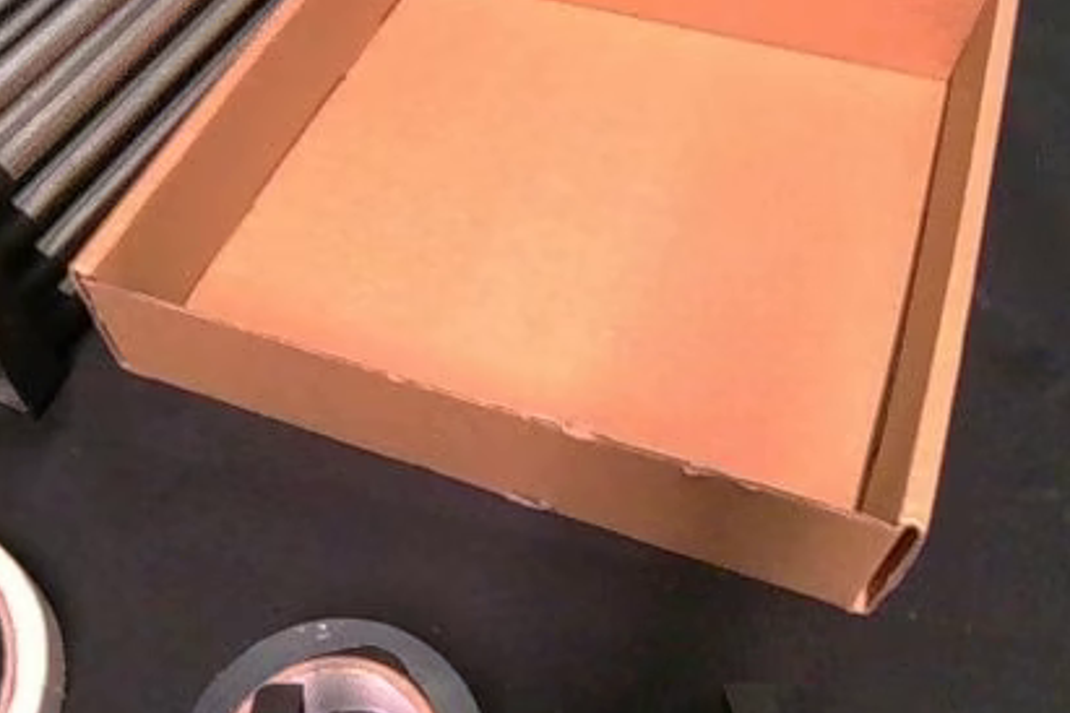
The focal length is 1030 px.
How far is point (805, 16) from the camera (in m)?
0.332
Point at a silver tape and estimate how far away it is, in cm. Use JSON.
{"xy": [423, 709], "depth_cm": 20.6}
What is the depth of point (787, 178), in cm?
30.8
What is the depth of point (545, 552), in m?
0.240
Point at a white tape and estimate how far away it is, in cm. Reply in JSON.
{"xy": [6, 631], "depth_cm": 22.3}
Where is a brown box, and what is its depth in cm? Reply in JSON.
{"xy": [498, 451], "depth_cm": 23.4}
